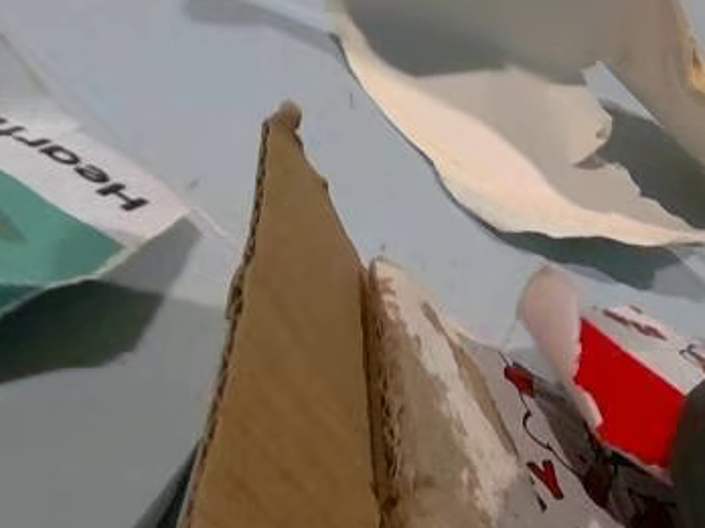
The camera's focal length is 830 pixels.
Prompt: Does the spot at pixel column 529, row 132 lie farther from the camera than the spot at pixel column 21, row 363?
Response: Yep

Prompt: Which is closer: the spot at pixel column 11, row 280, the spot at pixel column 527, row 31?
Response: spot at pixel column 11, row 280

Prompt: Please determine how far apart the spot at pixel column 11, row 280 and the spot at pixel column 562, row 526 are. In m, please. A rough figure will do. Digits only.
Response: 0.07

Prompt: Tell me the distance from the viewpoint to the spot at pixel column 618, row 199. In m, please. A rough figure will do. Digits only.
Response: 0.21

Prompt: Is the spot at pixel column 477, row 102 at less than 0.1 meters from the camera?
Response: Nope

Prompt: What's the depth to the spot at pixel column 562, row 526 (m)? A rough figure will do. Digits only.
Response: 0.09

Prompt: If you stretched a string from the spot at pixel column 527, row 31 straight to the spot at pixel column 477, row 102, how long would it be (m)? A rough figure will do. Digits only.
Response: 0.02

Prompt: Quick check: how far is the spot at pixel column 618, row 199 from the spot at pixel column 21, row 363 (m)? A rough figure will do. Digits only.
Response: 0.15

